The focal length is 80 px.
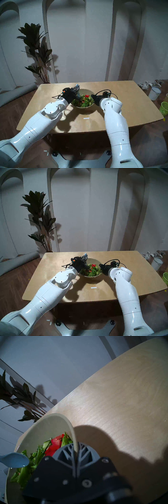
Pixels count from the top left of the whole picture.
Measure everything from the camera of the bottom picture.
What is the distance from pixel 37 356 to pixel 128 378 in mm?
1421

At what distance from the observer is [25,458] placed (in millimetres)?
140

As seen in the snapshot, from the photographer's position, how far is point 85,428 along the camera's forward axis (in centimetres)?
22.6

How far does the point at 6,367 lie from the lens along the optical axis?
0.932 m

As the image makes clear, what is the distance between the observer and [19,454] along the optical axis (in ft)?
0.449

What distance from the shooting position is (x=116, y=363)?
0.308m

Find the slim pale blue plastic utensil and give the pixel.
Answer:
(15,460)

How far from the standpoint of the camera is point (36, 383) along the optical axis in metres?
1.301

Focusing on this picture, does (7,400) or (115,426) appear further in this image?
(7,400)

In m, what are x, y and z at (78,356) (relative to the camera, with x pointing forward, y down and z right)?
(1.107, -0.936, -0.064)

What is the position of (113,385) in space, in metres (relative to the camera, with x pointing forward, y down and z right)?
(0.250, -0.105, 0.092)

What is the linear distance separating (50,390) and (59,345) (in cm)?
74.9

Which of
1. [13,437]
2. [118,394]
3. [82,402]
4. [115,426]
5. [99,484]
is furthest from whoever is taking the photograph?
[13,437]

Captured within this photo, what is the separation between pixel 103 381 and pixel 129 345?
62.16 inches

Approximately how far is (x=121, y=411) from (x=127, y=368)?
0.570ft

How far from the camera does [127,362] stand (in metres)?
0.270

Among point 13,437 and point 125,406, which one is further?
point 13,437

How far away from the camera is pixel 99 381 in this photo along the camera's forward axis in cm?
30.9
